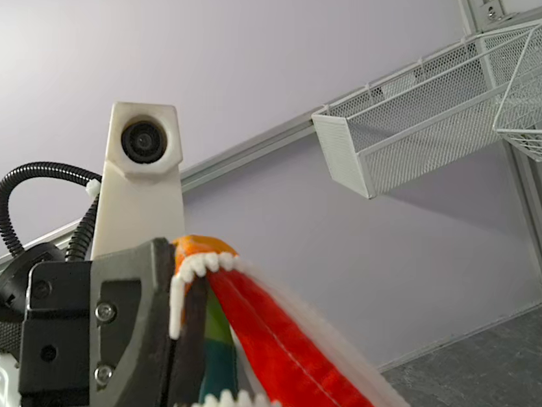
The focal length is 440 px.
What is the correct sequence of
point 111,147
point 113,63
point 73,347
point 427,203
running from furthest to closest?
point 427,203 → point 113,63 → point 111,147 → point 73,347

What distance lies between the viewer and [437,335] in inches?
31.41

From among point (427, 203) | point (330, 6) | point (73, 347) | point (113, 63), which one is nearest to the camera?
point (73, 347)

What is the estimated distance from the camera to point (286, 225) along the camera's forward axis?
0.73 metres

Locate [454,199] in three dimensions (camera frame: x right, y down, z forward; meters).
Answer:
(0.282, -0.004, 0.772)

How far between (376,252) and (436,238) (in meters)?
0.10

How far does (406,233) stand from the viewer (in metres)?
0.77

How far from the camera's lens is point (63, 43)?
2.025ft

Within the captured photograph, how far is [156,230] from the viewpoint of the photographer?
0.20 metres

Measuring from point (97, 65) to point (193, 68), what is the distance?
0.480ft

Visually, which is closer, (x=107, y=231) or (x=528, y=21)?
(x=107, y=231)

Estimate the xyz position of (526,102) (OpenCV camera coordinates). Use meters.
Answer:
(0.292, -0.111, 0.589)

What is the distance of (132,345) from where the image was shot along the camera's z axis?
0.12m

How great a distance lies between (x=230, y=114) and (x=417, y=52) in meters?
0.29

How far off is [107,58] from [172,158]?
513mm

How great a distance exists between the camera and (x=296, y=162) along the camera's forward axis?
0.71 meters

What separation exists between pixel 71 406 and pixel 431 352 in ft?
2.19

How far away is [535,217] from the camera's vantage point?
30.92 inches

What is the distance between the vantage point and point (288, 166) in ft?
2.34

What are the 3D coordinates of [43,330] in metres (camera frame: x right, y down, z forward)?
(-0.091, 0.047, 0.158)

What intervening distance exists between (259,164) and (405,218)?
0.25 metres

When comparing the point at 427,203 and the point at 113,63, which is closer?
the point at 113,63

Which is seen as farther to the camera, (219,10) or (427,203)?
(427,203)
